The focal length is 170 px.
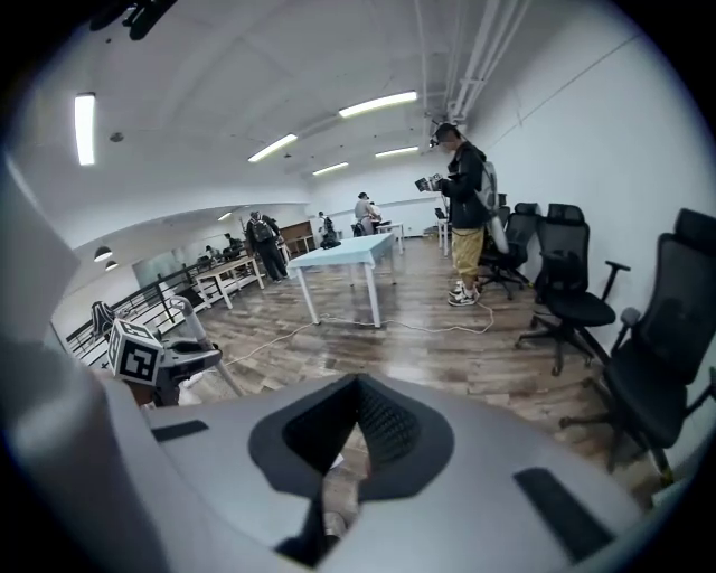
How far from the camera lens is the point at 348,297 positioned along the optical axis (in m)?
2.391

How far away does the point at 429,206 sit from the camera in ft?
17.283

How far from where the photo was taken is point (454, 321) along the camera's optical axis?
146.4cm

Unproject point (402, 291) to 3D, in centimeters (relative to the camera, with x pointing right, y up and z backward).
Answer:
(58.8, -1.8, -226.0)

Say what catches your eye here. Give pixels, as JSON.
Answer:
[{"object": "slim grey shaft", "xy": [326, 516]}]

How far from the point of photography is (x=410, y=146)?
4041mm

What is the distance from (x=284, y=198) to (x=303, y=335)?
504.8 centimetres

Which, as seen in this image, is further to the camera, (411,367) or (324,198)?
(324,198)

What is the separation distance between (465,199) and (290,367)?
2046 millimetres

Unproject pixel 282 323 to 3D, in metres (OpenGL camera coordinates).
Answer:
(-0.952, -0.419, -1.970)

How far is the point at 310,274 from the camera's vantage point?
3.870 m

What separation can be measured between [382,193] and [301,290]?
4.479 m

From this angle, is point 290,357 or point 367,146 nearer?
point 290,357

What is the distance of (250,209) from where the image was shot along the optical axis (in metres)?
4.586

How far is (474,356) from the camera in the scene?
3.451 ft

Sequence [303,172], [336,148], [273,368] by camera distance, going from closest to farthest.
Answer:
1. [273,368]
2. [336,148]
3. [303,172]

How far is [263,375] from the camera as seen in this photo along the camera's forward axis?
4.043 feet

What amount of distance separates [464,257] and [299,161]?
5.532 meters
